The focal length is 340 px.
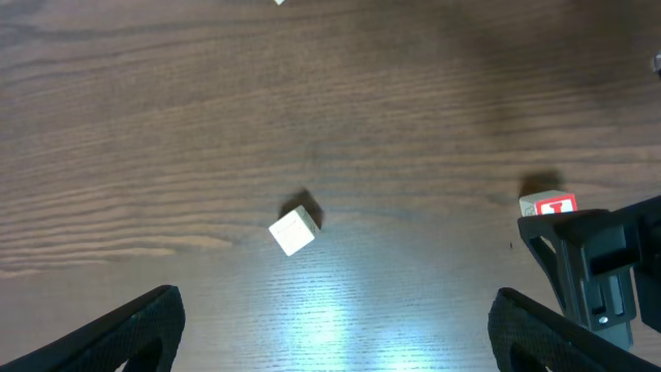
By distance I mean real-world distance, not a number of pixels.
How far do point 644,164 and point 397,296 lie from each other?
23.6 cm

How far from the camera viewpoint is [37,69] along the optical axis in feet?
1.111

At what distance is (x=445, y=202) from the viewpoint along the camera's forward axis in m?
0.299

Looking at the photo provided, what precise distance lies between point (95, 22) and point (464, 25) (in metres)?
0.350

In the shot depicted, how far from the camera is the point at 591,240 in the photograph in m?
0.128

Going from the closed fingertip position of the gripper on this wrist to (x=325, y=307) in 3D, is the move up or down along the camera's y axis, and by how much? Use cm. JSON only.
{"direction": "down", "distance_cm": 8.2}

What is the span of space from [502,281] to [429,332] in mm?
81

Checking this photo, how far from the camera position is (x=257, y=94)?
1.026 ft

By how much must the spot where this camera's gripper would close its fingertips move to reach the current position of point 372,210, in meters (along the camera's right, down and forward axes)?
(0.037, -0.012, 0.212)

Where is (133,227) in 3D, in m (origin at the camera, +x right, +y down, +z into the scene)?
(-0.202, 0.042, 0.338)

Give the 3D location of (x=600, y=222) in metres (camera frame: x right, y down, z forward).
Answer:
(0.106, 0.014, 0.131)

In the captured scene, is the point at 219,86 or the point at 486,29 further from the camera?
the point at 219,86

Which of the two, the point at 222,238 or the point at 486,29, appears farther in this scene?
the point at 222,238

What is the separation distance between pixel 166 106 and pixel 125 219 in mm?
122

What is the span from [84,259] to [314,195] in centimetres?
25.5

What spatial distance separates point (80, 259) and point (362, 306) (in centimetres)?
29.7

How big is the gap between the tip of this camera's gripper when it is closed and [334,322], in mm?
245

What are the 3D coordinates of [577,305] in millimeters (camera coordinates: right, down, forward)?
(102, 50, 139)

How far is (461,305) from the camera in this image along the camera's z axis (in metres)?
0.304

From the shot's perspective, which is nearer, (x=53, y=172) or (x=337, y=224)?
(x=337, y=224)

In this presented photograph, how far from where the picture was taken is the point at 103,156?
0.336 m

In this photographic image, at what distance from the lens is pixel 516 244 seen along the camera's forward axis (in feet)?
0.966

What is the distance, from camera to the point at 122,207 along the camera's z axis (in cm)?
33.8

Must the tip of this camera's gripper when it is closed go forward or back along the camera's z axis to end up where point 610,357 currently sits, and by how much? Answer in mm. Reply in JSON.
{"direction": "back", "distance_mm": 36}

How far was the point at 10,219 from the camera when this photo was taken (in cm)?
35.5
